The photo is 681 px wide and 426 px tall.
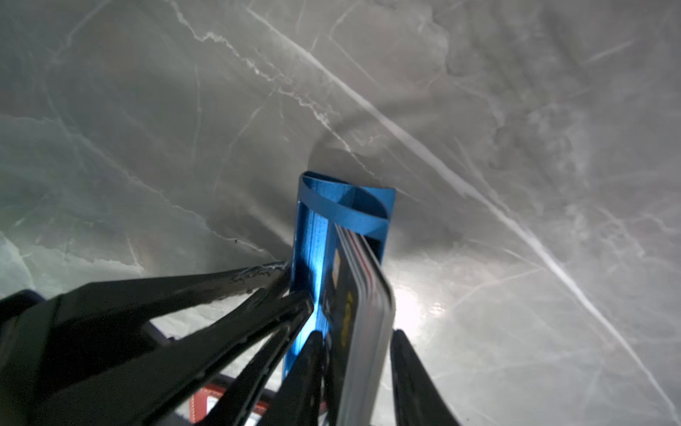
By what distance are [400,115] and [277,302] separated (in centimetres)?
9.5

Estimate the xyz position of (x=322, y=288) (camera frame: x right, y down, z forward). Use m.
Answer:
(-0.011, 0.033, 0.106)

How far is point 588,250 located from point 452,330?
0.071 metres

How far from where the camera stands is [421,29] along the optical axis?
0.315 ft

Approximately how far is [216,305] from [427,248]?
13.1 centimetres

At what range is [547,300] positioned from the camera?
11.5 cm

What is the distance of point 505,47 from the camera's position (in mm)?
93

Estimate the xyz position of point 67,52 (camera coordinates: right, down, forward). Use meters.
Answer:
(-0.144, -0.075, 0.123)

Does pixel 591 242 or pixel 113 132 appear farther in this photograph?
pixel 113 132

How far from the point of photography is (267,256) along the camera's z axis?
0.439 feet

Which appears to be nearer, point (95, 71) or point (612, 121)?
point (612, 121)

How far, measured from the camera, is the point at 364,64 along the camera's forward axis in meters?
0.102

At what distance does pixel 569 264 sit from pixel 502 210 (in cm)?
3.9

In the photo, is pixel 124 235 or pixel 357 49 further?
pixel 124 235

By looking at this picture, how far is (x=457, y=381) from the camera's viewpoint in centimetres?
13.5

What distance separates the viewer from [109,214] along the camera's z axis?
14.4 cm

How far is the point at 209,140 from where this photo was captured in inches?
4.80

